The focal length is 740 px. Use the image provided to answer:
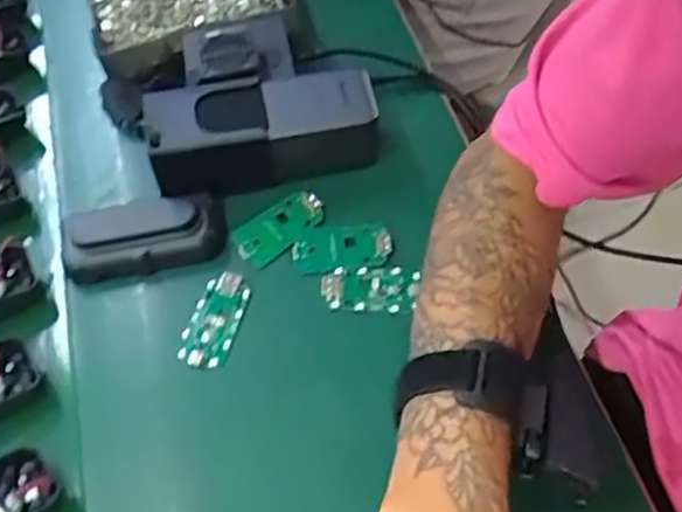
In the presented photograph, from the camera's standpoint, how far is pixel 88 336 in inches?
18.65

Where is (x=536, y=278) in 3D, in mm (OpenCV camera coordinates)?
(101, 12, 385)

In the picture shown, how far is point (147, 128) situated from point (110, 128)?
0.094 m

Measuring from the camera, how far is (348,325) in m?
0.475

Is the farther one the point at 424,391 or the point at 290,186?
the point at 290,186

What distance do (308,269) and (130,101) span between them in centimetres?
20.7

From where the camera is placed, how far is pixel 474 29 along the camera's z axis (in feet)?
2.744

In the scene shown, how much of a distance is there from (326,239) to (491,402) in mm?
199

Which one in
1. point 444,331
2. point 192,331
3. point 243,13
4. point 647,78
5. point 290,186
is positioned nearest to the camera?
point 647,78

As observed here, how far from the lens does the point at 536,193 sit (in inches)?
15.22

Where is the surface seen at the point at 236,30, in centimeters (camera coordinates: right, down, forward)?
(-7.9, -17.1, 56.4)

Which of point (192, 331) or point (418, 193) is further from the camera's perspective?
point (418, 193)

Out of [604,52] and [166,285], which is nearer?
[604,52]

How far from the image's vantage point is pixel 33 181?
0.581 metres

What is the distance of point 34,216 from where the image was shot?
55.3 cm

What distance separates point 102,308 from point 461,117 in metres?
0.311

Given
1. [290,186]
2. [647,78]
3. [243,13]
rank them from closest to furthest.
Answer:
[647,78], [290,186], [243,13]

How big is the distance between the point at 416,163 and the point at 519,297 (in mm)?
207

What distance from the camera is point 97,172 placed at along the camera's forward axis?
55.2 cm

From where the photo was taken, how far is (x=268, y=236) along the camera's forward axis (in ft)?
1.655

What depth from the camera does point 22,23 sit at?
671 mm

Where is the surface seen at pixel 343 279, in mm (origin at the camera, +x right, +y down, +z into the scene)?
(2, 16, 484)

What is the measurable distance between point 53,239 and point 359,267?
0.786ft
